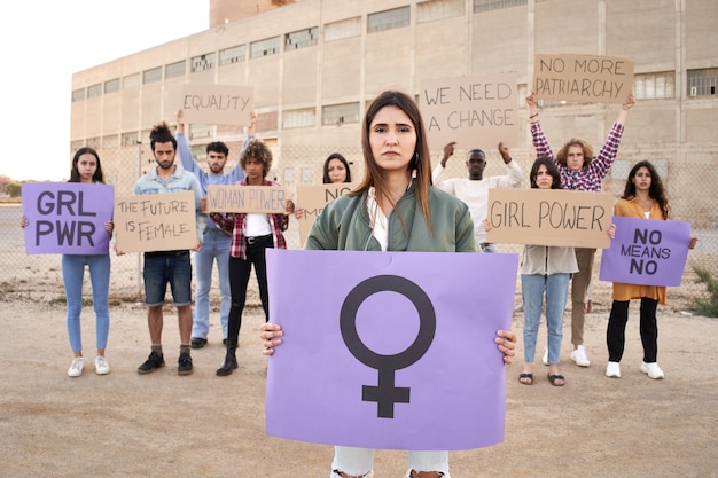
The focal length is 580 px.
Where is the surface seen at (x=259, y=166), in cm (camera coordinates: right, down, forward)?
(-97, -71, 572)

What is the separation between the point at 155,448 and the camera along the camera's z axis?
366cm

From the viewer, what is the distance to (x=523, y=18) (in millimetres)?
32062

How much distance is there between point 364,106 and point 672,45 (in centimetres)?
1773

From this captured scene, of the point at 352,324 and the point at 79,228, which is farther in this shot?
the point at 79,228

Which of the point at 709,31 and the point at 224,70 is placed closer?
the point at 709,31

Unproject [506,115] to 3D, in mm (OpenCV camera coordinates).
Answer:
(1461, -1228, 5770)

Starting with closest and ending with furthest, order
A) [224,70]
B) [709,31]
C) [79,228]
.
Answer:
1. [79,228]
2. [709,31]
3. [224,70]

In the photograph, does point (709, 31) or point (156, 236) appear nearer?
point (156, 236)

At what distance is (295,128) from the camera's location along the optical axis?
41344 millimetres

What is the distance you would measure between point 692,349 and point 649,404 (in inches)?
96.3

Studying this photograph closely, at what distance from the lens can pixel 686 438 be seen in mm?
3943

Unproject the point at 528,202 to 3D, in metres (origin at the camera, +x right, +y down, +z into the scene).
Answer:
(1.46, -0.32, 5.03)

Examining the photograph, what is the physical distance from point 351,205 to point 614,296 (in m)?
4.28

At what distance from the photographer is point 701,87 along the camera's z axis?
2880 centimetres

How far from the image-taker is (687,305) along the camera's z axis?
31.3ft

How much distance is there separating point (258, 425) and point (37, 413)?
1.67 m

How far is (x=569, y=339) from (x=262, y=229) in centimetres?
412

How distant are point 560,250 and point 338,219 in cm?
369

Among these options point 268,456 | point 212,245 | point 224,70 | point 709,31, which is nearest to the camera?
point 268,456

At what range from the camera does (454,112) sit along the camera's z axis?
19.4ft

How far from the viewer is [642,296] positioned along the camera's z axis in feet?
18.2

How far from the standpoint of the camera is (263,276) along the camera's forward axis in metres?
5.64
